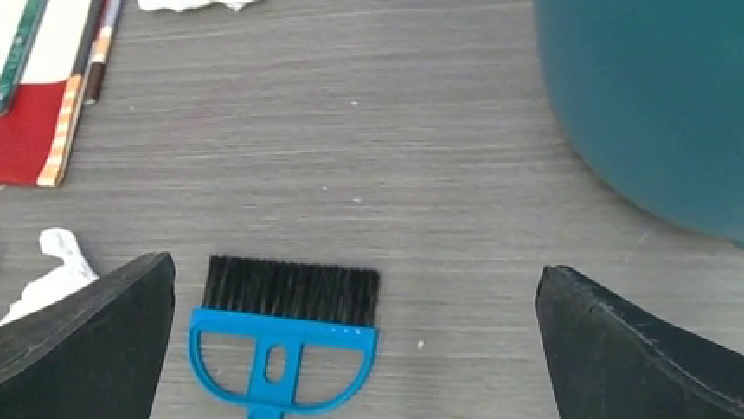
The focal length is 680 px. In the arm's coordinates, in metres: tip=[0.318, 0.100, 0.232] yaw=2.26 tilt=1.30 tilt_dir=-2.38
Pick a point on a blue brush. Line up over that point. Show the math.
Blue brush: at (291, 307)
Where the gripper would land: (463, 398)
Offset right in the image: about -0.092 m
Offset up in the image: about 0.051 m
Image right, in the arm's axes = (cos(yaw), sin(yaw)) = (cos(2.26), sin(2.26)) = (-0.636, 0.772)
Image up, in the arm's axes = (-sin(yaw), cos(yaw)) = (-0.772, -0.636)
Move = offset right * image right + offset up * image up = -0.092 * (-0.636, 0.772) + 0.051 * (-0.772, -0.636) = (0.019, -0.103) m
Goal = tip + move = (0.318, 0.100) + (0.019, -0.103) = (0.337, -0.003) m
Distance to move = sqrt(0.019^2 + (-0.103)^2) = 0.105 m
Lined up to begin with (within 0.02 m)? 0.105 >= 0.02, so no
